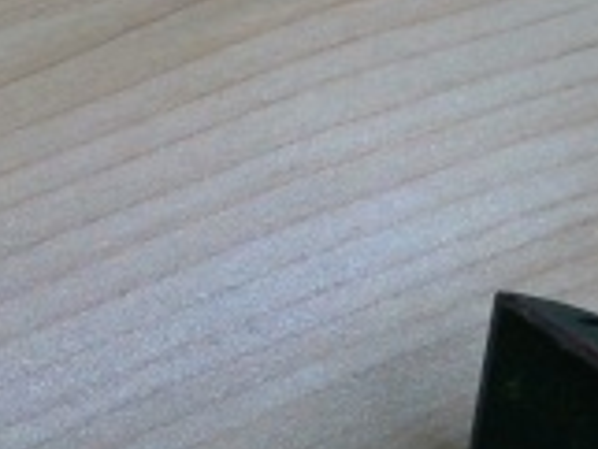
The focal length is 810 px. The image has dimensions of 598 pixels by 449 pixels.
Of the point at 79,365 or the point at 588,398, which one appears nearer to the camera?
the point at 588,398

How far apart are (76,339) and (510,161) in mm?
95

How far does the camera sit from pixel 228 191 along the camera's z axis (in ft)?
0.51

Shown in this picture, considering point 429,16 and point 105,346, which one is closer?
point 105,346

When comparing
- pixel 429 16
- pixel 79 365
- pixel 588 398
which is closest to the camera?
pixel 588 398

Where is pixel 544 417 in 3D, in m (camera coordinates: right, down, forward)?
(0.027, 0.022, 0.097)

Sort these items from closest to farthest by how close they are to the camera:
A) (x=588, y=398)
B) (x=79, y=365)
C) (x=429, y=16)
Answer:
(x=588, y=398) → (x=79, y=365) → (x=429, y=16)

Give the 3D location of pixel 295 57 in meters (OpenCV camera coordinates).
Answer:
(-0.002, -0.034, 0.174)

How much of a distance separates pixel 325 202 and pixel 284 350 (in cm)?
3.2

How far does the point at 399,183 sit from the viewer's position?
16.6 cm

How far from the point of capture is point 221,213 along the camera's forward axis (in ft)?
0.50

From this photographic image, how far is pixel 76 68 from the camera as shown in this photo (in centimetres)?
15.7

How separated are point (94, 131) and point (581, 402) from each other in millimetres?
98

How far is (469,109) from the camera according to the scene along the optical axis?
7.08 inches

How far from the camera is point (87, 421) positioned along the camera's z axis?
126mm

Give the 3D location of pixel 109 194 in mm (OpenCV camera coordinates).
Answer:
(-35, -6, 147)

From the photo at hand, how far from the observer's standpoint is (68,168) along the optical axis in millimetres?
147

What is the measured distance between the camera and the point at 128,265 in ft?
0.47

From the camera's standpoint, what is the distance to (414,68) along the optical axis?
18.1cm

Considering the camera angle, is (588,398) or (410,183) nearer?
(588,398)

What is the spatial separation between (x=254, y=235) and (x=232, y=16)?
0.169 feet

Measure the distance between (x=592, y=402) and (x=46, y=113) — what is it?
0.11 m
